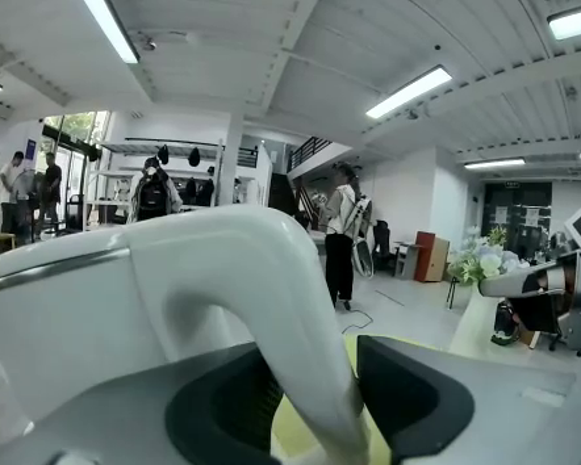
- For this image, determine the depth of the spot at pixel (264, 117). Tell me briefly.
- Roughly 323 cm.
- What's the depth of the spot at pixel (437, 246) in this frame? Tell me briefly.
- Looks like 323 cm.
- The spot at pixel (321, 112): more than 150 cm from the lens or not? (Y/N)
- Y
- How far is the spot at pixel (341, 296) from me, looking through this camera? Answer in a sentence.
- It's about 224 cm away.
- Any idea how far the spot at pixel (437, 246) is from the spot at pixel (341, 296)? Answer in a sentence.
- I get 250 cm.
